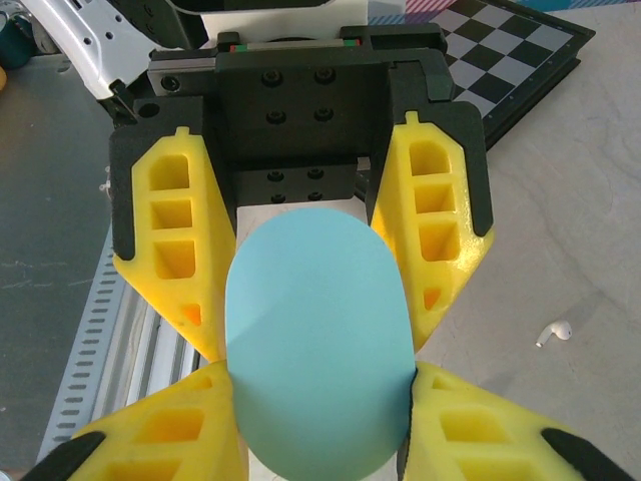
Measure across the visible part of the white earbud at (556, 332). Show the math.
Real size ≈ 2.8 cm
Edges: (538, 337), (571, 328)
Size in pixels = sqrt((571 - 538)^2 + (337 - 328)^2) = 34 px
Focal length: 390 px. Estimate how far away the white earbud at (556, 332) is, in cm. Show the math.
Depth = focal length * real size / size in pixels = 390 * 2.8 / 34 = 32.1 cm
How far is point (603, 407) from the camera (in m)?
0.32
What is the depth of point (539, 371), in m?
0.34
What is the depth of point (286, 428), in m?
0.08
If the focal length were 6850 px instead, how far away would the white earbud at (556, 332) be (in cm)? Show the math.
Depth = focal length * real size / size in pixels = 6850 * 2.8 / 34 = 564.1 cm
